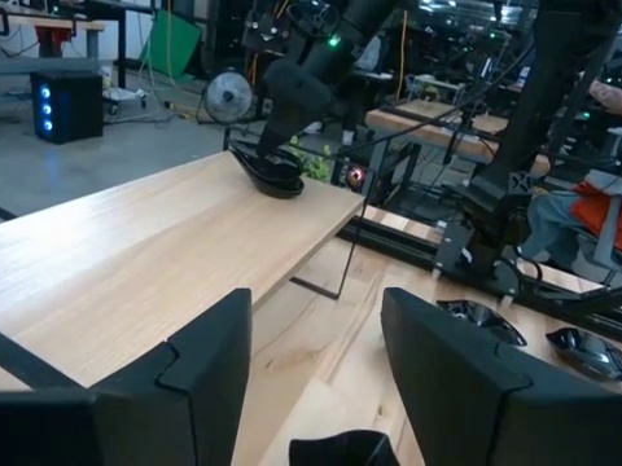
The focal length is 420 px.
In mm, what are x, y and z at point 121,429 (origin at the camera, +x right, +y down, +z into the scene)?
(-18, 18, 37)

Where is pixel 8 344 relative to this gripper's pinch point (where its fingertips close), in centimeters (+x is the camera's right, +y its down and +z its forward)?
(-12.8, 2.7, 5.5)

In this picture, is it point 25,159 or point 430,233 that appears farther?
point 25,159

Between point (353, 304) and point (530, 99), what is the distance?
345 mm

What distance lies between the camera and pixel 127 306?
0.250m

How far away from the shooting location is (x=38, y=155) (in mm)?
3045

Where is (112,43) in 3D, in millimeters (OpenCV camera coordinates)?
(-2274, -2167, 4634)

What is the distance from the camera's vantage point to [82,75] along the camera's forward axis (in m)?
3.361

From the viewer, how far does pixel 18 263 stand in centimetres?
26.0

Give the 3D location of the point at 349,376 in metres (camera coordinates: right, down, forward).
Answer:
(0.040, 0.153, 0.449)

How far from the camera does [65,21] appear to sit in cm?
329.3

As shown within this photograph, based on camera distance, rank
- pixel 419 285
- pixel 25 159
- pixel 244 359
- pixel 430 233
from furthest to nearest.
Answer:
pixel 25 159 → pixel 430 233 → pixel 419 285 → pixel 244 359

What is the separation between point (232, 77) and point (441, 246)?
439.5cm

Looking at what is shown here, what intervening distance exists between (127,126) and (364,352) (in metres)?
4.303

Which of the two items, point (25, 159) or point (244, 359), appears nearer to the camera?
point (244, 359)

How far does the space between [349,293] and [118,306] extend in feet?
1.281

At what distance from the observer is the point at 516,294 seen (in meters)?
0.648

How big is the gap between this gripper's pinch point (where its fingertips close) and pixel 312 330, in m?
0.408

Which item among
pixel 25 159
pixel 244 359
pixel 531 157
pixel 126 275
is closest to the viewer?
pixel 244 359

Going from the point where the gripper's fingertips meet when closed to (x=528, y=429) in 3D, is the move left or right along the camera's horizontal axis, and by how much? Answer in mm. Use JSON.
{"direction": "right", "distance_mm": 26}

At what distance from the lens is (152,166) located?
3.315m

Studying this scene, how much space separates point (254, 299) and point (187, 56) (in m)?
5.595

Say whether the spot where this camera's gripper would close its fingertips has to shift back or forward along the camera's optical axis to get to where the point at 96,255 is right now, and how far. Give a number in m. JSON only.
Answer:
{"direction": "forward", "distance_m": 0.179}

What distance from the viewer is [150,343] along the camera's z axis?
227 millimetres

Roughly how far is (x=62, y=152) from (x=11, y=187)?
782mm

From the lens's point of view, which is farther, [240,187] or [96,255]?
[240,187]

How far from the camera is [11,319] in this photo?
21.7 centimetres
